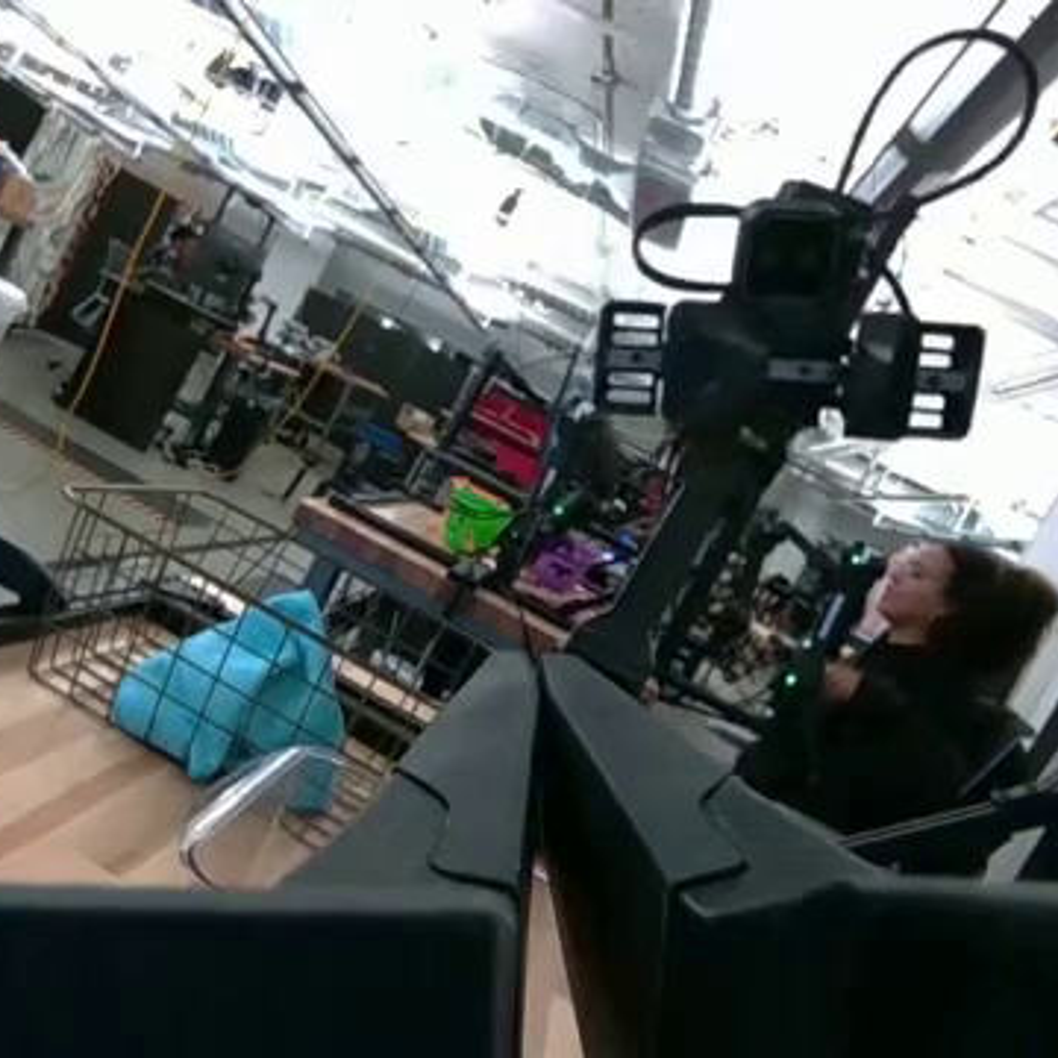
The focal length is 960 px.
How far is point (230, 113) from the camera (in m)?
5.395
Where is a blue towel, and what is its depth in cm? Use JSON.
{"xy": [224, 700], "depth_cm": 57.9}
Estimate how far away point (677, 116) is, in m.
4.245
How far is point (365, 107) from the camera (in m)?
5.335
